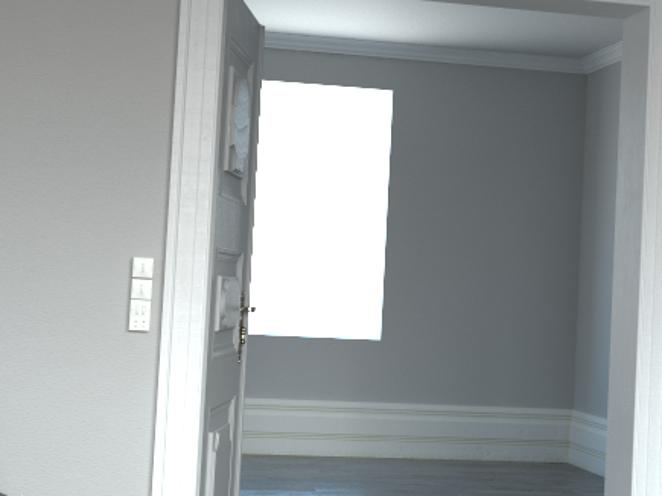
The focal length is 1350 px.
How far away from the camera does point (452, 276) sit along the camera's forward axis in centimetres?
905

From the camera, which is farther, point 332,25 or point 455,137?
point 455,137

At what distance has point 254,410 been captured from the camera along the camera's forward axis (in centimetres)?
877

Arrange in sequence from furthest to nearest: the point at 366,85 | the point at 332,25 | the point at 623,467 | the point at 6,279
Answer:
the point at 366,85
the point at 332,25
the point at 623,467
the point at 6,279

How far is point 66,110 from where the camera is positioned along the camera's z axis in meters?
4.02

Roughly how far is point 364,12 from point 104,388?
4444 millimetres

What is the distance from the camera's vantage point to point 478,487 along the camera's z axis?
7.75 metres

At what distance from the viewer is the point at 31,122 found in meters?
4.01

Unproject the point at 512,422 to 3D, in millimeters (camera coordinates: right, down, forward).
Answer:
(1214, 1166, 9064)

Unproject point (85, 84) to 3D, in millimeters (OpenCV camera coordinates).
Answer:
(-733, -490, 4038)

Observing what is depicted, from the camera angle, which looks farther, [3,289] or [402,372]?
[402,372]

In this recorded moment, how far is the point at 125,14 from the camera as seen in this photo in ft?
13.3

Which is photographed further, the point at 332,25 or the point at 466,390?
the point at 466,390

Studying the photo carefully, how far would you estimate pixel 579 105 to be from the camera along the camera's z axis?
922 cm

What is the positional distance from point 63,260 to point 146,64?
2.10 feet

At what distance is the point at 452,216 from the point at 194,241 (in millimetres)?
5142

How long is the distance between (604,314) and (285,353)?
2086 millimetres

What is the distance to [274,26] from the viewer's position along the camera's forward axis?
28.1 feet

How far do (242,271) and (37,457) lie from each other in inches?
46.1

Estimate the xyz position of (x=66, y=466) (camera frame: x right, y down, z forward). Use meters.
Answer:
(-0.78, 0.64, 4.01)

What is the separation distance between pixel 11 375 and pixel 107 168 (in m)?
0.67

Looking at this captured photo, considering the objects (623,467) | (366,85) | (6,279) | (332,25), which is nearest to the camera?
(6,279)

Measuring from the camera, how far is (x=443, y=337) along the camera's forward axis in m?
9.03
